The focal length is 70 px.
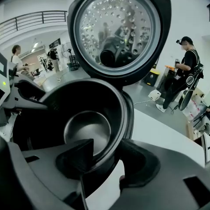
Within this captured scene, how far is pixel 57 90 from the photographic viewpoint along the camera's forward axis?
0.154m

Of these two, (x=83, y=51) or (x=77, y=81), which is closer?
(x=77, y=81)

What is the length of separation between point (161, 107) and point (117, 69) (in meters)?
1.851

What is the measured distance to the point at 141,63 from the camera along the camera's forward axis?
4.70 inches

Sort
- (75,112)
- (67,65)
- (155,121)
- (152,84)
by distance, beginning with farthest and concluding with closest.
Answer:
1. (67,65)
2. (152,84)
3. (155,121)
4. (75,112)

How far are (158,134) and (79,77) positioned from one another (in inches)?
114.44

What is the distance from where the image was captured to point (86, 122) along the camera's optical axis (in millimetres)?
186

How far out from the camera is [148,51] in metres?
0.094

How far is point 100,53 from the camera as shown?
16.2 cm

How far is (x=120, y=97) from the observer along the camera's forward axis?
0.125 meters

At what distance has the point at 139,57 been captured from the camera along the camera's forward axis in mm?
116

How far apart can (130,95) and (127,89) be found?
0.963ft

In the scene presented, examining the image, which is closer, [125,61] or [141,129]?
[125,61]

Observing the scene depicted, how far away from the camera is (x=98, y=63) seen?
19.1 centimetres

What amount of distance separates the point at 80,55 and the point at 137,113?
1.313 feet

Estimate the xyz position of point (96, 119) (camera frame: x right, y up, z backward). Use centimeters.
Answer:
(-2.5, -4.2, -18.4)

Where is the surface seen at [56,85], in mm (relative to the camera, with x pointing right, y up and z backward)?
(-1934, 797, -2227)
